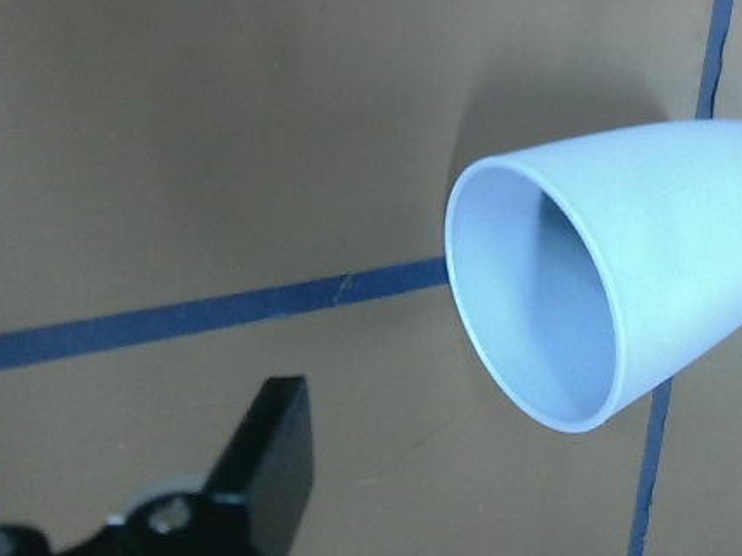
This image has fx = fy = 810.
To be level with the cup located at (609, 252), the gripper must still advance 5 centimetres.
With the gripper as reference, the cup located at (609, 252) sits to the right.
